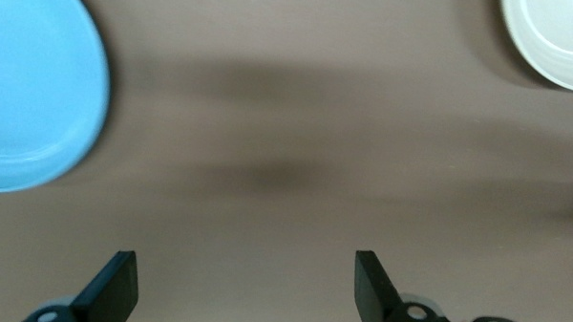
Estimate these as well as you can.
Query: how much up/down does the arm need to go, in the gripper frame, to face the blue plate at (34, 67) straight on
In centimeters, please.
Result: Up 9.1 cm.
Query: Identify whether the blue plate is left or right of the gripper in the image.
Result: Left.
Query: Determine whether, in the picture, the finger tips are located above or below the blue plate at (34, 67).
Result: Below.
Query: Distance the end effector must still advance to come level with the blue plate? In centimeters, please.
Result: About 13.5 cm.
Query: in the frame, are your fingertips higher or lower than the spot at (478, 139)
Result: Lower.
